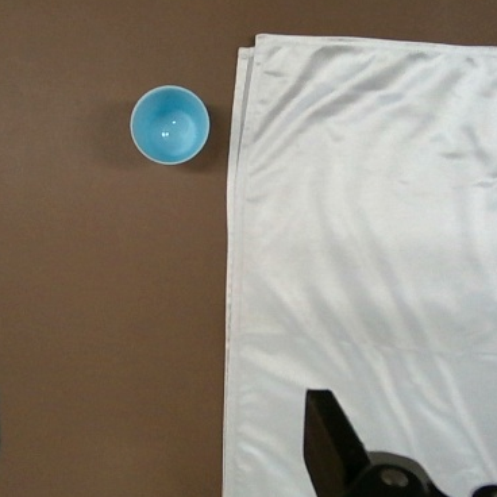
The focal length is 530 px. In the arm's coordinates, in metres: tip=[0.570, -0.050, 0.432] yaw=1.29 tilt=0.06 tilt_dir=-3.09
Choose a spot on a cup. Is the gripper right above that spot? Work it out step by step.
Cup: at (170, 124)
Going straight down, the gripper lands at: (185, 259)
Gap right in the picture ≈ -0.013 m
Gap up in the picture ≈ 0.150 m
Picture right, in the arm's axes = (cos(yaw), sin(yaw)) = (cos(1.29), sin(1.29)) = (0.277, 0.961)
Picture up, in the arm's axes = (-sin(yaw), cos(yaw)) = (-0.961, 0.277)
Move = gap right × picture right + gap up × picture up = -0.013 × (0.277, 0.961) + 0.150 × (-0.961, 0.277) = (-0.148, 0.029) m
New position = tip + move = (0.570, -0.050) + (-0.148, 0.029) = (0.422, -0.021) m
Distance to move = √((-0.148)² + 0.029²) = 0.151 m
Lined up (within 0.02 m)? 0.151 ≥ 0.02, so no
